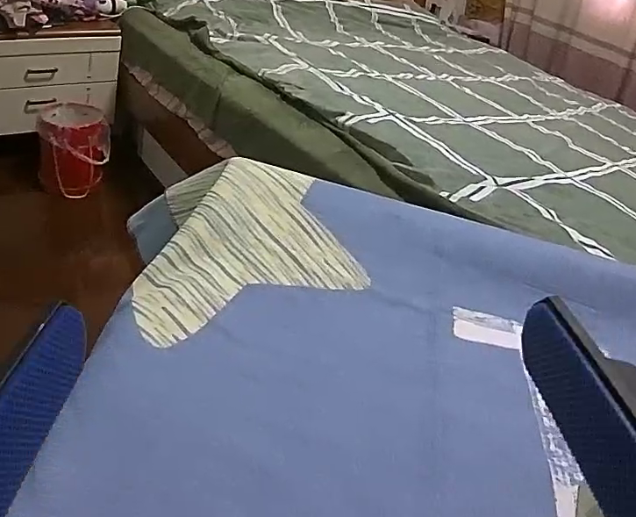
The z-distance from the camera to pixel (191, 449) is 0.24 m.
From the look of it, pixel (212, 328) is 0.31 m from the camera.
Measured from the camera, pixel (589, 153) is 1.44 m away.
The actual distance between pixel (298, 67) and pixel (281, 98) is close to 0.20 m.
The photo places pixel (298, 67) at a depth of 1.48 m.
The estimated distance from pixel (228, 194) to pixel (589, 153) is 1.38 m.
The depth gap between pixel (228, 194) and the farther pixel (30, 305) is 0.94 m.
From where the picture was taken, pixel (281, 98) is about 1.34 m away.
